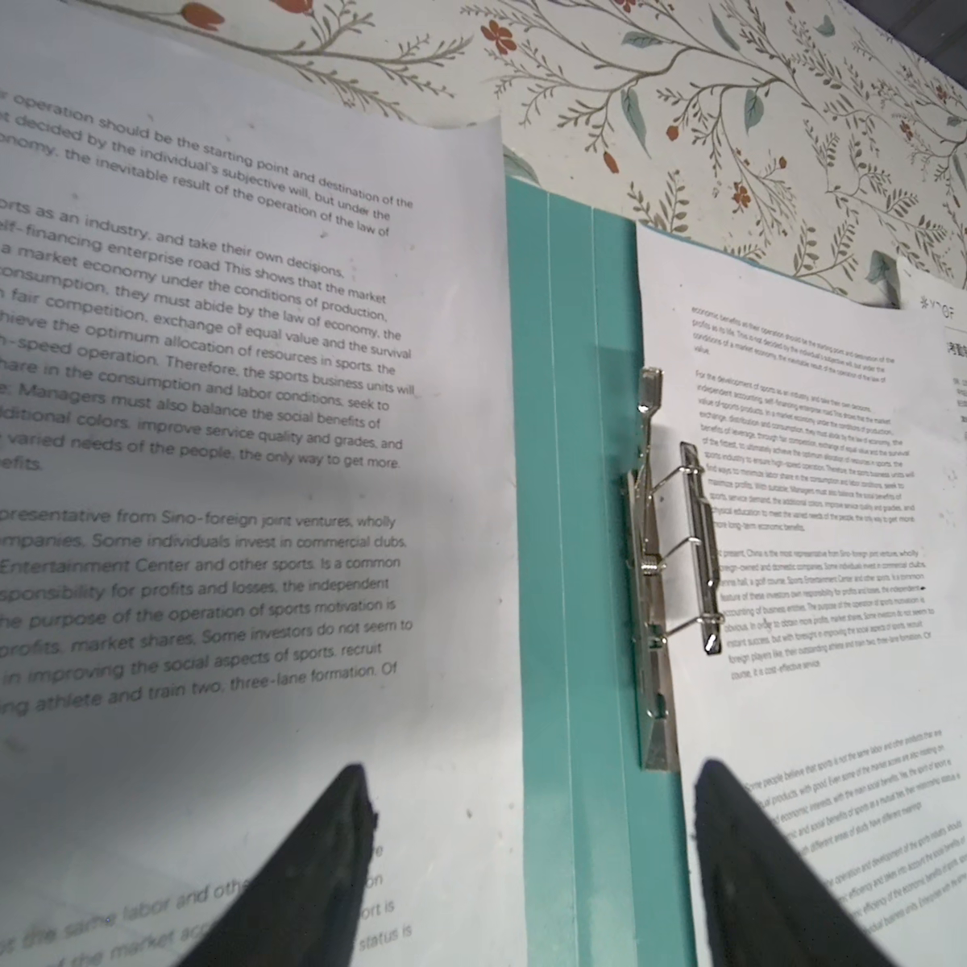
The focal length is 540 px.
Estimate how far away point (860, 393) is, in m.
0.280
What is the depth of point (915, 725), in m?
0.254
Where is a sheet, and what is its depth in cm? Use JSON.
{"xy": [135, 417], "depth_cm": 13.6}
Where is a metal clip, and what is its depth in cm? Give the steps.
Pixel: (645, 549)
Edge pixels: (630, 571), (719, 566)
Size in the image = √((719 − 630)² + (571 − 566)²) = 89 px
Physical size ≈ 3.0 cm
Depth = focal length × physical size / size in the image = 540 × 3.0 / 89 = 18.2 cm
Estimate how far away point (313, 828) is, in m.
0.077
